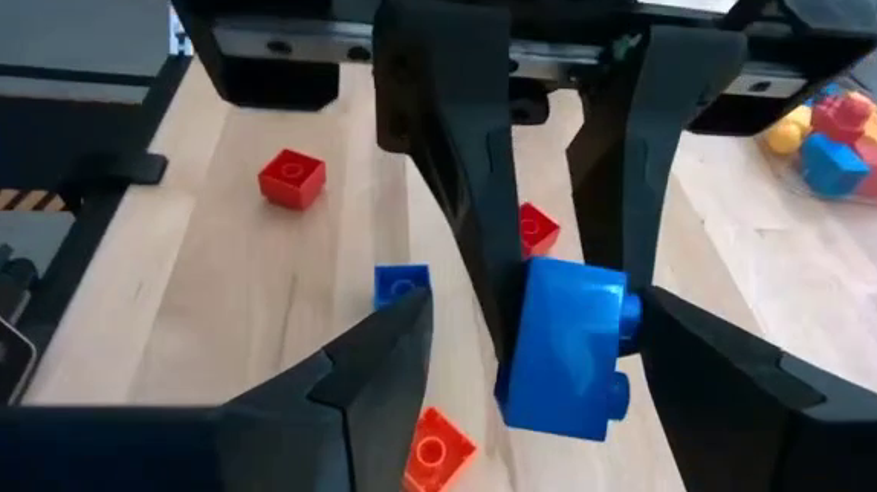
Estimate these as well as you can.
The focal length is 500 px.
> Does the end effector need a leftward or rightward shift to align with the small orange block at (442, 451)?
left
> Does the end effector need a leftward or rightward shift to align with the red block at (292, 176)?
left
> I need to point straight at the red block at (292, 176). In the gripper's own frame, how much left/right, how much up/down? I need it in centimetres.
left 14.1 centimetres and down 3.4 centimetres
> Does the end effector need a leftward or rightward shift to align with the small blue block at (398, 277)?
left
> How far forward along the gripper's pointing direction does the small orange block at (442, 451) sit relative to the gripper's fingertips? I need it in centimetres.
approx. 8.0 centimetres
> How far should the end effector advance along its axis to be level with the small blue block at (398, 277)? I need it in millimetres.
approx. 164 millimetres
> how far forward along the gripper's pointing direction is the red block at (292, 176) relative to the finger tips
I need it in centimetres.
approx. 22.4 centimetres
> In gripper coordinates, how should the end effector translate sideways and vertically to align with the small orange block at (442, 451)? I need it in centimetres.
left 3.2 centimetres and down 12.5 centimetres
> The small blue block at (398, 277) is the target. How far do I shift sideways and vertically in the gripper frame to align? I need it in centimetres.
left 6.3 centimetres and down 7.8 centimetres
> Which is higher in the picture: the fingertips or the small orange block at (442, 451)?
the fingertips
